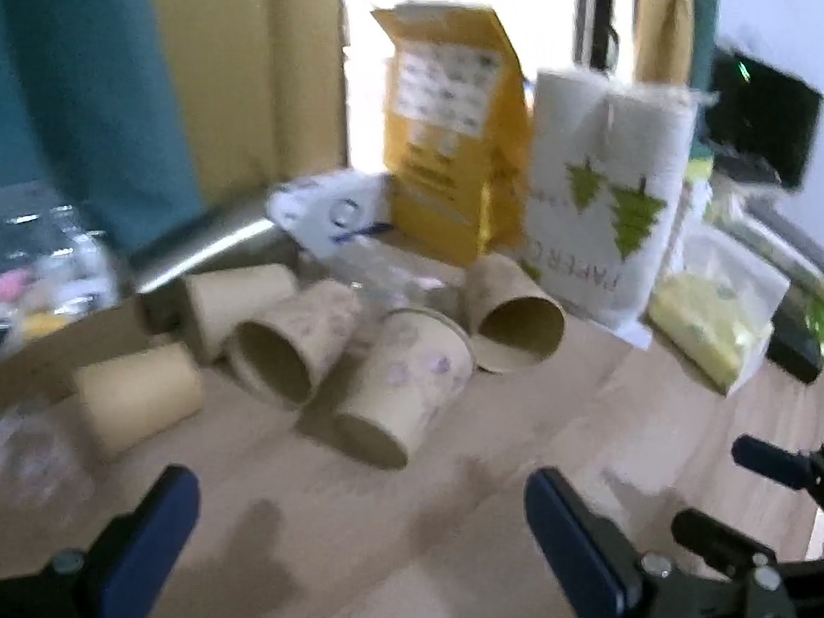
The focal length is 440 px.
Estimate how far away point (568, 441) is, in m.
0.28
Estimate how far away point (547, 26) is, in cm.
110.9
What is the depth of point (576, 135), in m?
0.28
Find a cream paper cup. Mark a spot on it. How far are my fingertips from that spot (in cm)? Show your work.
Where the fingertips would meet: at (357, 473), depth: about 13.1 cm
Cream paper cup: at (419, 362), depth: about 25.4 cm
Ahead = object depth - fingertip depth = 25.4 - 13.1 = 12.3 cm
Right of the fingertips: about 3.6 cm
Down from the fingertips: about -3.3 cm
Straight-line distance = sqrt(ahead^2 + right^2 + down^2) = sqrt(12.3^2 + 3.6^2 + (-3.3)^2) = 13.2 cm
